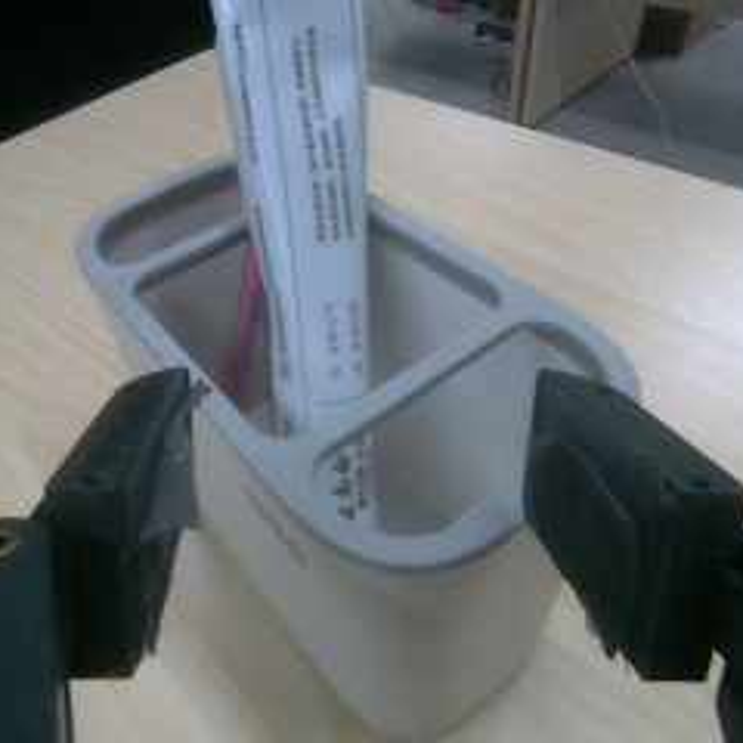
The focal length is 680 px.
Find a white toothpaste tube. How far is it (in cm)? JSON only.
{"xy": [289, 38], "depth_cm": 17.0}
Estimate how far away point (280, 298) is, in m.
0.181
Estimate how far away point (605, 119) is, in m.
1.650
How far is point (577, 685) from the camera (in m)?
0.203
